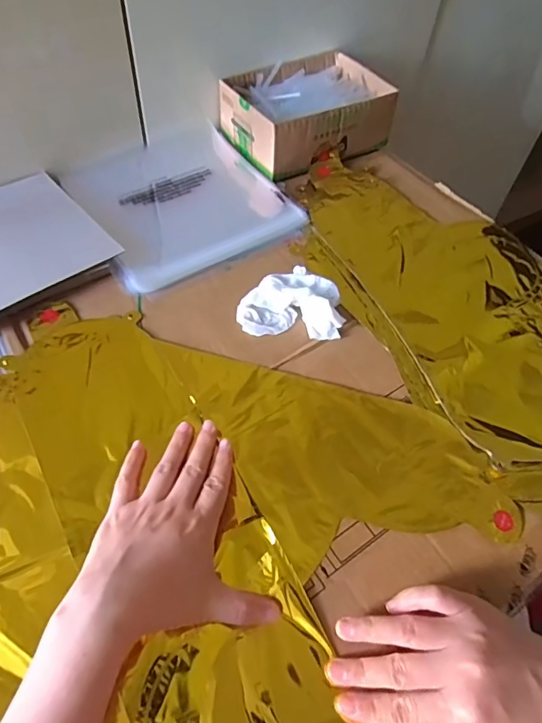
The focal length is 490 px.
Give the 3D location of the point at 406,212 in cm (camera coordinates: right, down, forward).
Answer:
(15.9, -17.4, 57.5)

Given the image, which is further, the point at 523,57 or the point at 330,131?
the point at 523,57

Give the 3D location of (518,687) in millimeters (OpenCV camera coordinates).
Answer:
(142, 187, 281)

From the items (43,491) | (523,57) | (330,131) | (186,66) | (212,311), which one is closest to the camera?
(43,491)

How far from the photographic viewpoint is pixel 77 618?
268 mm

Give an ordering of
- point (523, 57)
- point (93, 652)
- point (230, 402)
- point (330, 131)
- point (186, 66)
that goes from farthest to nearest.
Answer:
point (523, 57) > point (186, 66) > point (330, 131) > point (230, 402) > point (93, 652)

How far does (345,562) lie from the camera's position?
13.63 inches

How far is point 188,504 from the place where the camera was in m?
0.34

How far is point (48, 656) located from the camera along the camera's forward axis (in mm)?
258

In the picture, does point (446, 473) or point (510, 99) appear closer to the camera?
point (446, 473)

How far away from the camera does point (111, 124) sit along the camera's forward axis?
25.97 inches

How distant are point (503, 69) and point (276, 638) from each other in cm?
133.2

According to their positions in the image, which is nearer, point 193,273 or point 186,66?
point 193,273

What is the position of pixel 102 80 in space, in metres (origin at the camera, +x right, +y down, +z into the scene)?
(-0.237, -0.395, 0.688)

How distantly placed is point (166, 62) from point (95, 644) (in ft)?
2.24

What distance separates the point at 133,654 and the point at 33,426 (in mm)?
183

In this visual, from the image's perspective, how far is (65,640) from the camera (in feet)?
0.86

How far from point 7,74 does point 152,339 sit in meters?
0.48

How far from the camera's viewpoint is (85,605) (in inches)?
10.78

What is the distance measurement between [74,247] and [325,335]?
27.0cm

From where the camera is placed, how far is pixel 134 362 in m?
0.43

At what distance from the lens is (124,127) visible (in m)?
0.66

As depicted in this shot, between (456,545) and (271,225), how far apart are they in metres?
0.37
